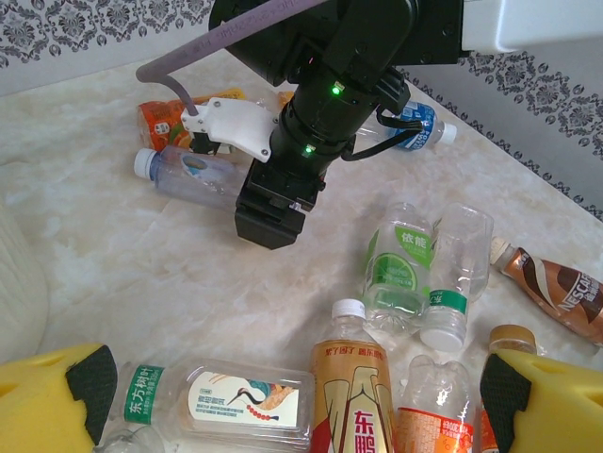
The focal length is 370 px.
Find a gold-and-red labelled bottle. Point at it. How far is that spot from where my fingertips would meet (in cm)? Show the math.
Where the fingertips would meet: pixel (298, 365), depth ≈ 9.4 cm
Gold-and-red labelled bottle: pixel (362, 396), depth ≈ 26.9 cm
Forward = object depth - fingertip depth = 26.9 - 9.4 = 17.5 cm
Right of the fingertips ≈ 4.8 cm
Down from the fingertips ≈ 8.8 cm
Distance = √(forward² + right² + down²) = √(17.5² + 4.8² + 8.8²) = 20.2 cm
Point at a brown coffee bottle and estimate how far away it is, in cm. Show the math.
Pixel: (555, 288)
Edges: (539, 307), (564, 266)
Apparent size = √((564 - 539)² + (307 - 266)²) = 48 px
Physical size ≈ 5.3 cm
Depth = focal length · physical size / apparent size = 370 · 5.3 / 48 = 40.9 cm
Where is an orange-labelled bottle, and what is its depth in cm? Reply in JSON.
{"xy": [166, 117], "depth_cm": 40.8}
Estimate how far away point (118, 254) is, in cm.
36.7
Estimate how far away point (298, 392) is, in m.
0.270
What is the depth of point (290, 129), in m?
0.272
